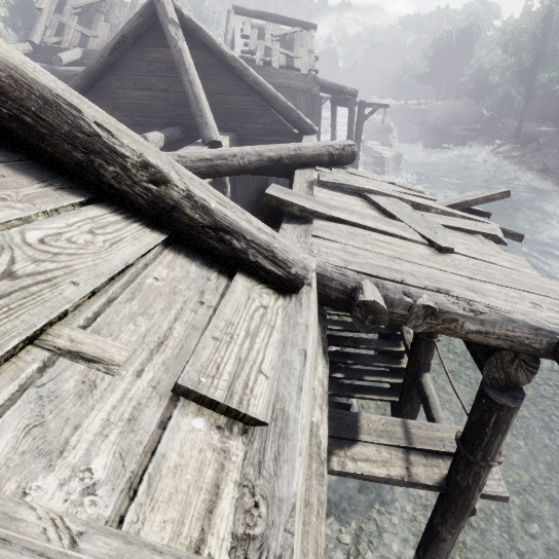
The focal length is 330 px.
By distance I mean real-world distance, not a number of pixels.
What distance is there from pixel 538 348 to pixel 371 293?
5.43 ft

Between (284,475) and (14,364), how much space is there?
102 cm

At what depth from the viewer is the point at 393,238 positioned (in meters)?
3.59

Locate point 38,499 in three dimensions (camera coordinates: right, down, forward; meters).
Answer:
(-0.65, 0.60, 0.88)

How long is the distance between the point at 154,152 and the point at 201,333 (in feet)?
3.99

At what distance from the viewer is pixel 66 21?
17947mm

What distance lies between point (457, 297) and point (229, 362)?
222 centimetres

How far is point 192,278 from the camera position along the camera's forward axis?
199 centimetres

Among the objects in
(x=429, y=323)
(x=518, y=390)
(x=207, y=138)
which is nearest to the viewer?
(x=429, y=323)

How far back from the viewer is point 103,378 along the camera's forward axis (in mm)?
1226

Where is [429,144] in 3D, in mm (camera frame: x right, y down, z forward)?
(18909, -16915, 41937)

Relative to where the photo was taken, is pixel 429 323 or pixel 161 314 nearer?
pixel 161 314

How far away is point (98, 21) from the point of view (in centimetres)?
1821

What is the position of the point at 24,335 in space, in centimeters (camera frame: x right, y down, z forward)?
(-80, 18, 106)

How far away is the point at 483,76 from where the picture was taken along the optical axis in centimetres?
4414

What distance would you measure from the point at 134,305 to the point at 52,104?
1.27 meters

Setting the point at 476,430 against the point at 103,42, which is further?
the point at 103,42

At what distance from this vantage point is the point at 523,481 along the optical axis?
6.73 meters

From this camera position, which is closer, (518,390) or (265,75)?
(518,390)

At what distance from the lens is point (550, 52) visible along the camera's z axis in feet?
105

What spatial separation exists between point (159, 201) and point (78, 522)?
1.66 metres

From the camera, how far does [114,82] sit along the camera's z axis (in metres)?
10.4

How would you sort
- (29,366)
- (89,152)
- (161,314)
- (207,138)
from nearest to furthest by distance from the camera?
(29,366), (161,314), (89,152), (207,138)
